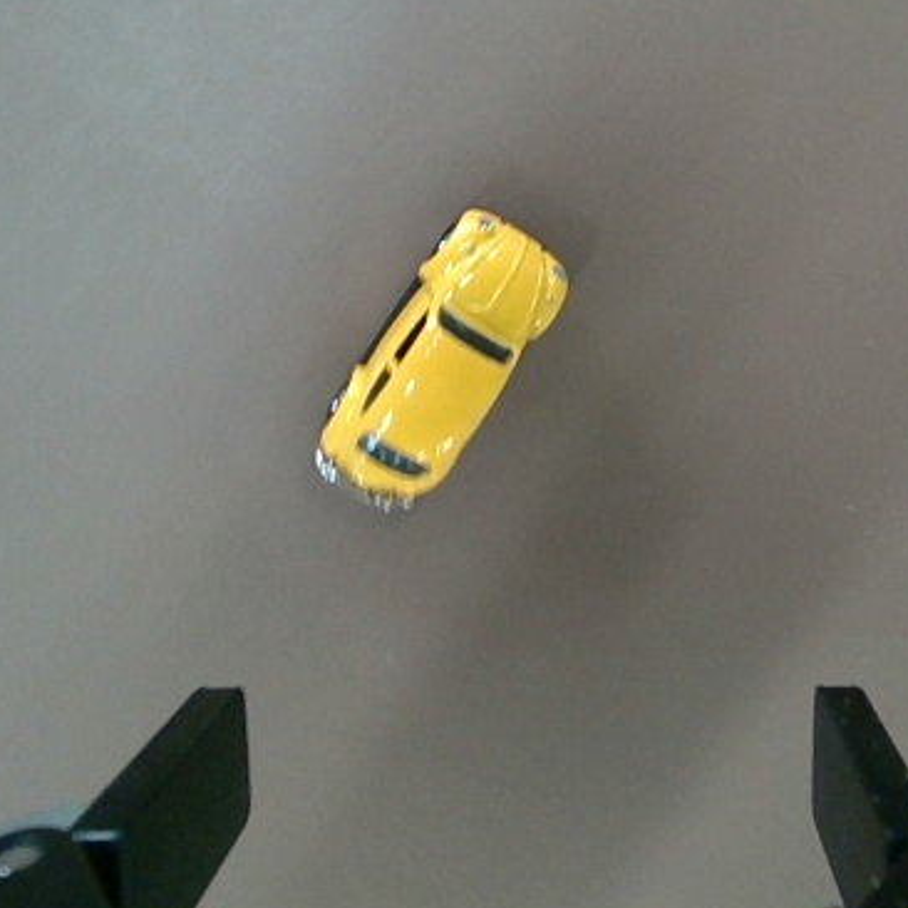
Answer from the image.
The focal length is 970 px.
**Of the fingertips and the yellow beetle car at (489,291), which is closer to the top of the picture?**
the yellow beetle car at (489,291)

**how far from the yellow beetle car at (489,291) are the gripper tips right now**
18.4 cm

